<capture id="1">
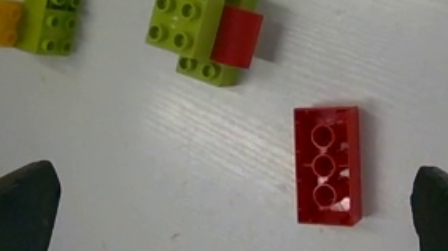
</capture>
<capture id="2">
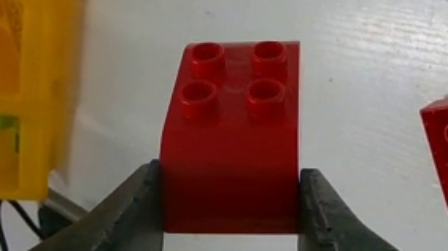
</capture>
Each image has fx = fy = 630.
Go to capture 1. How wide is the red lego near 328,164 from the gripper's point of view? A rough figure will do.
about 35 millimeters

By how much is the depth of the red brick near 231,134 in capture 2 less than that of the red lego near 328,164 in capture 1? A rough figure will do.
199 millimeters

